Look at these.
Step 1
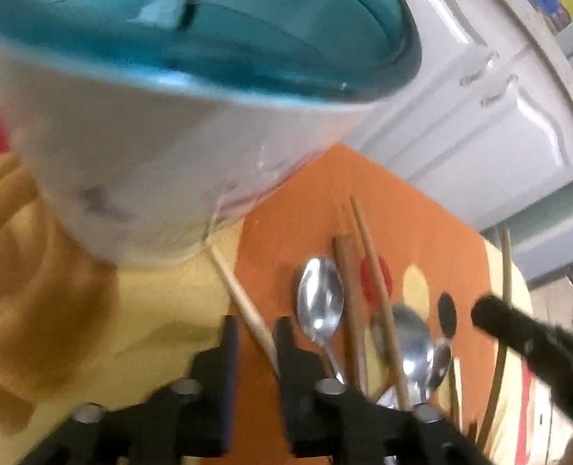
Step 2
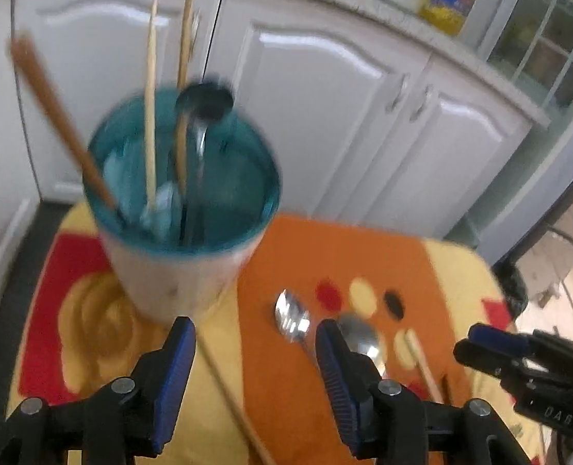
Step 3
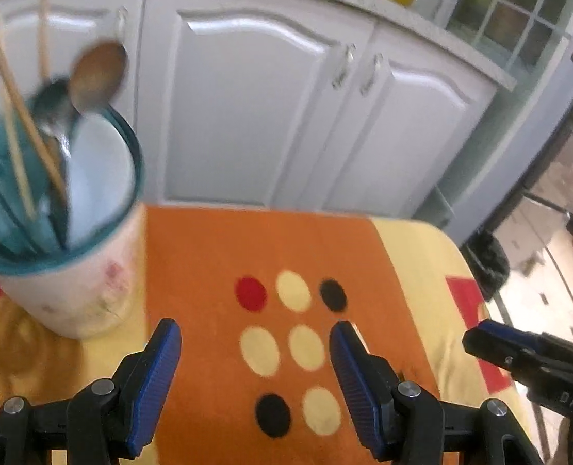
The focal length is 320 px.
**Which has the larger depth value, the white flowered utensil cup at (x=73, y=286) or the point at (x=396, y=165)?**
The point at (x=396, y=165).

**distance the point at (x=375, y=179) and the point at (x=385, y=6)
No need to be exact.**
Around 0.50 meters.

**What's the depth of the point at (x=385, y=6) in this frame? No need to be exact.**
Around 0.48 meters.

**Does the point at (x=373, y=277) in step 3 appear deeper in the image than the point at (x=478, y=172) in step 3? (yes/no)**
No.

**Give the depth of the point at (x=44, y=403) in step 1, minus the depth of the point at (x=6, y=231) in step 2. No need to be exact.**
-0.49 meters.

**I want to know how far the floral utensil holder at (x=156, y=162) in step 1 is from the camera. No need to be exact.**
Around 0.05 meters.

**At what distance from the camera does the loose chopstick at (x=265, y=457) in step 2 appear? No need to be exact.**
Around 0.19 meters.

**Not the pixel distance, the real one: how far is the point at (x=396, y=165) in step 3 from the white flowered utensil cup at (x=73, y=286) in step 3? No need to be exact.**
Around 0.87 meters.

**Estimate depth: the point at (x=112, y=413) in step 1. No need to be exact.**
Around 0.06 meters.

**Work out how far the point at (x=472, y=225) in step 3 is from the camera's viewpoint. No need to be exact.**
Around 0.86 meters.

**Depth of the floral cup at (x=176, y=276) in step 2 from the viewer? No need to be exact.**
Around 0.16 meters.

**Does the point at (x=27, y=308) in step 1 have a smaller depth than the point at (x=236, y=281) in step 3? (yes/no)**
Yes.

